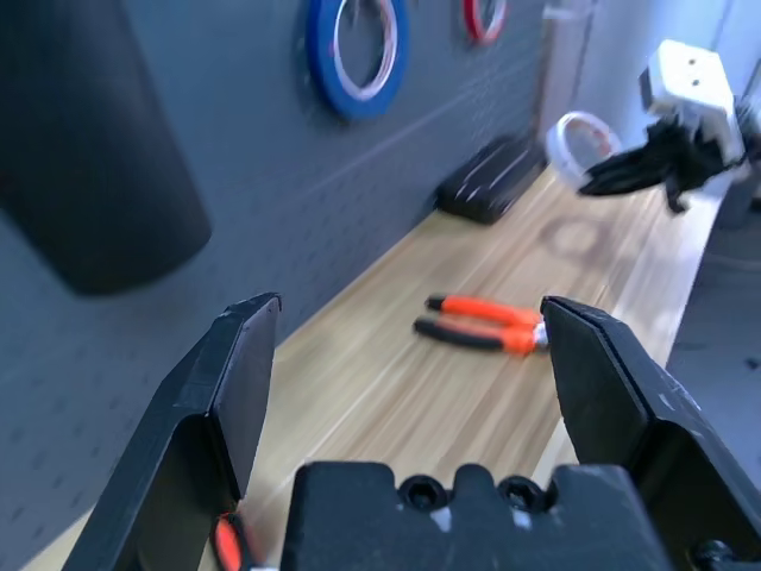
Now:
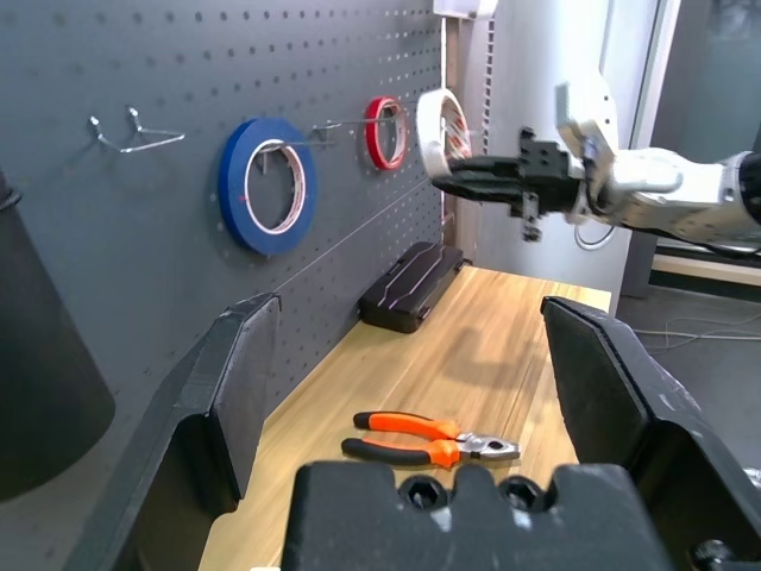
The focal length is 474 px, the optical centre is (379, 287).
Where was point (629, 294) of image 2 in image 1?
[723, 221]
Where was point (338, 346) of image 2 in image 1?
[413, 232]
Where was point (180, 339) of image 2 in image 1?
[262, 196]
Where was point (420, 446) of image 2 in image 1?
[494, 332]
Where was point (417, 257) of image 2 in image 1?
[499, 151]
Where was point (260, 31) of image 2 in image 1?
out of view
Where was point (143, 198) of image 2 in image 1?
[231, 32]
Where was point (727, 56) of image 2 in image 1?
out of view
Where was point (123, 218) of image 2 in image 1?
[211, 52]
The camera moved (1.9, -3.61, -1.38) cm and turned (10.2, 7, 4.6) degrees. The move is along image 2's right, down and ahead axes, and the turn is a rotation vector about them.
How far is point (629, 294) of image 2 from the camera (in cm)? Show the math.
Same point in image 1: (723, 221)
Lens distortion: small
Corrected for the turn = (723, 221) rotated by (-10.2, -7, -4.6) degrees = (635, 285)
Parallax in y = 285 - 294 = -9 px, too small to triangulate
Estimated depth: about 174.1 cm
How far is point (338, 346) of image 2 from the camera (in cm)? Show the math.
Same point in image 1: (413, 232)
Lens distortion: small
Corrected for the turn = (413, 232) rotated by (-10.2, -7, -4.6) degrees = (354, 316)
Parallax in y = 316 - 346 = -30 px
Pixels from centre = 316 - 287 = 29 px
Depth = (focal length * move down - pixels from centre * move ahead) / parallax = (474 * (-3.61) - 29 * (-1.38)) / (-30) = (-1711.14 - (-40.02)) / (-30) = -1671.12 / (-30) = 55.7 cm
